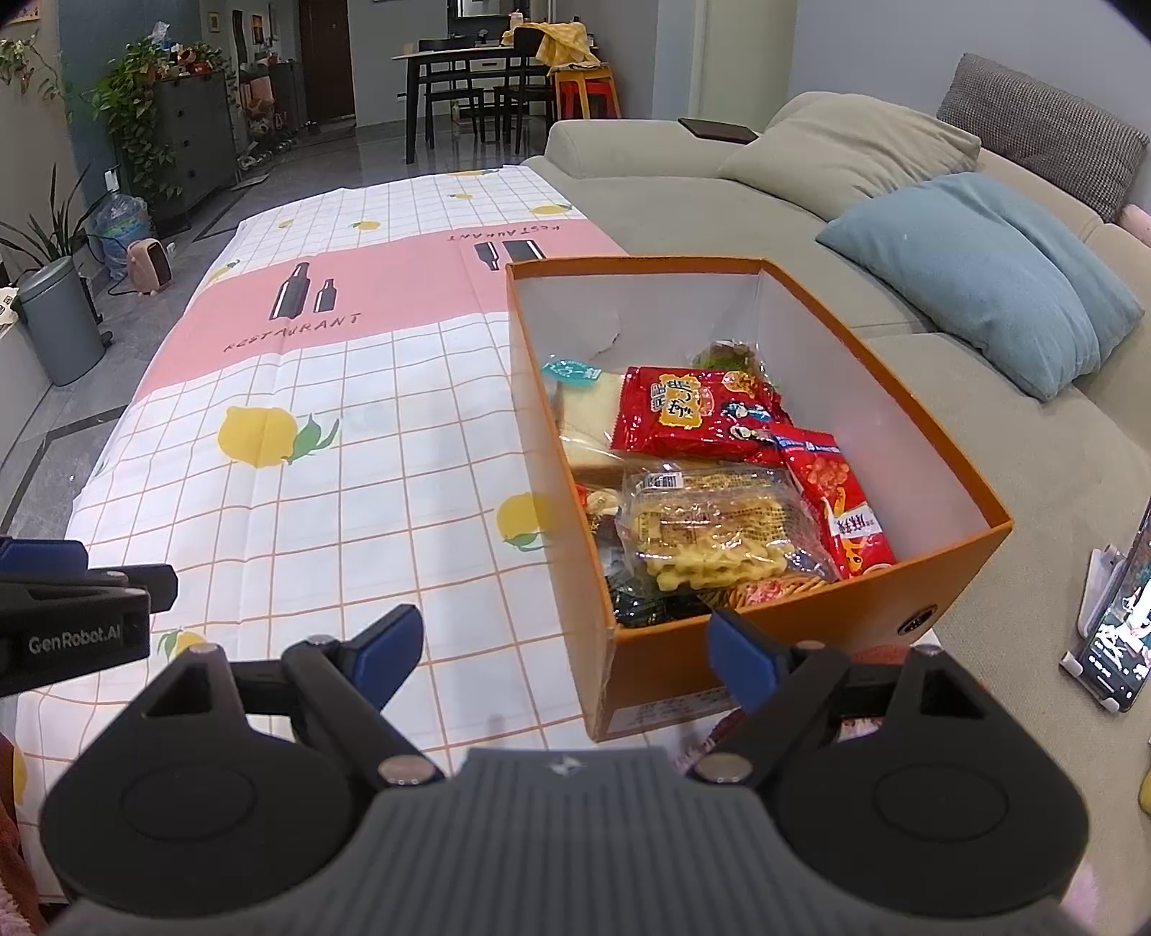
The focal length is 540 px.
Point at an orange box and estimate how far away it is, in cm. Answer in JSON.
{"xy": [613, 313], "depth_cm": 41.0}
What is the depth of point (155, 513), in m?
0.35
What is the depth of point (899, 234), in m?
0.58
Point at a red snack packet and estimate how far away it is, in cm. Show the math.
Pixel: (673, 411)
Edges: (620, 407), (790, 420)
Span in pixels = √((790 − 620)² + (420 − 407)²) = 170 px
Actual span ≈ 11.8 cm
Distance = focal length × actual span / span in pixels = 540 × 11.8 / 170 = 37.5 cm
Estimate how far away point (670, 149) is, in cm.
105.6
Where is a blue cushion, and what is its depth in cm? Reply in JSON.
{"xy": [997, 271], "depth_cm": 47.9}
